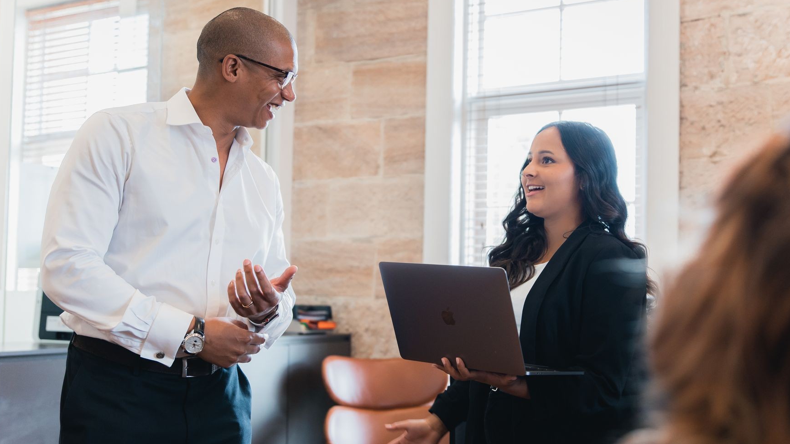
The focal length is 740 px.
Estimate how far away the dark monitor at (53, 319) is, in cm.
262.9
